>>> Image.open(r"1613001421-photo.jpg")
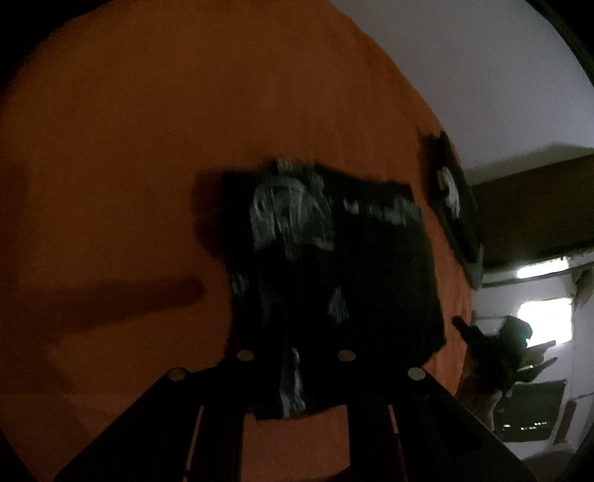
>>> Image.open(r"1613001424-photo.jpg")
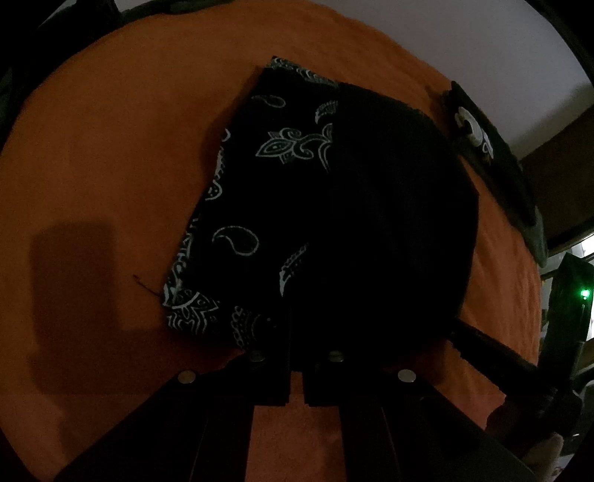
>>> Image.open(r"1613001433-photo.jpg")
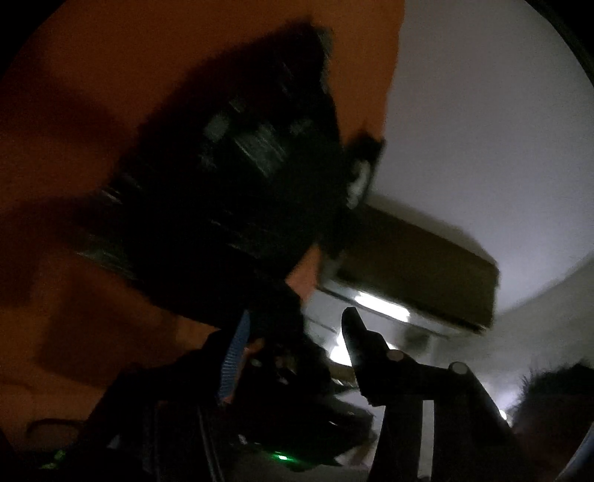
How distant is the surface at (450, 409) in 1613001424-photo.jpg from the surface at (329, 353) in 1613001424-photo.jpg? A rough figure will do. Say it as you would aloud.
Five centimetres
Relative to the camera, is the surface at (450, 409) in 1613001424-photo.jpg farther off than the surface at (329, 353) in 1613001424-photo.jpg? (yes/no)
No
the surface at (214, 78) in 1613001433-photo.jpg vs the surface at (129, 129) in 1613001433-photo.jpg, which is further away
The surface at (214, 78) in 1613001433-photo.jpg
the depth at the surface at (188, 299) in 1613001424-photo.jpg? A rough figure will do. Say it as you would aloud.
Eleven centimetres
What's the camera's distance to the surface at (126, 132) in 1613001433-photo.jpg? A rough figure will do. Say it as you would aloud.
Eight centimetres
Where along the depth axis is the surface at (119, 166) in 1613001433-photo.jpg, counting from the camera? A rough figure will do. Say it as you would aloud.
Eight centimetres
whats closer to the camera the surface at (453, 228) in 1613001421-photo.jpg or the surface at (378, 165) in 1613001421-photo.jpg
The surface at (378, 165) in 1613001421-photo.jpg
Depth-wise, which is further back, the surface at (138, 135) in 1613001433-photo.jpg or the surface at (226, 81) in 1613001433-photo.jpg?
The surface at (226, 81) in 1613001433-photo.jpg
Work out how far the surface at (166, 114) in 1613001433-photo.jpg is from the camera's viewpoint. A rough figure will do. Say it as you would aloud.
Nine centimetres
